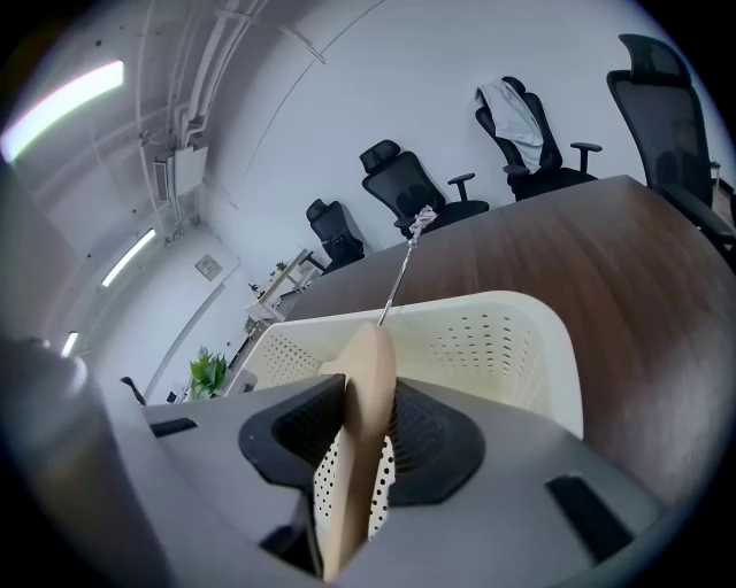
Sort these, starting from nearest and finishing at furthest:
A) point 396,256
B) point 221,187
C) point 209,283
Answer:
point 396,256 → point 221,187 → point 209,283

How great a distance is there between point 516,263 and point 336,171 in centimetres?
184.7

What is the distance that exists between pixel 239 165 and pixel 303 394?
3057 millimetres

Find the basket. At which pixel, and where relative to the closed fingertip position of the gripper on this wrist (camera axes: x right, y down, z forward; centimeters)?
(506, 304), offset (7.7, -4.6, -3.3)

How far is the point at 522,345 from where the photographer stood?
76 mm

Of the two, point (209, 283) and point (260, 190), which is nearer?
point (260, 190)

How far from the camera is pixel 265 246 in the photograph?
295.8cm

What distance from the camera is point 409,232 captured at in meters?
1.116

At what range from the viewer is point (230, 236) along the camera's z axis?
10.523 ft

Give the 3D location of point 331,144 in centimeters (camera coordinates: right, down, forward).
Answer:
(-33.3, -140.1, 134.0)

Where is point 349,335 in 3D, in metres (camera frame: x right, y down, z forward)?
(-0.018, 0.046, 0.176)

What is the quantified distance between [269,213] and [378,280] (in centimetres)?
262.0

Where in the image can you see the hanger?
[359,459]

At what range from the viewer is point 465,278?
278 millimetres

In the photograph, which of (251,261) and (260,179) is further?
(251,261)

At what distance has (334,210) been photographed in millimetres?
1781

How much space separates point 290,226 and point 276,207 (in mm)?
344

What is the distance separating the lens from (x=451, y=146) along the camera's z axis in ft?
3.382

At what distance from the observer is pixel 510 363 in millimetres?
99
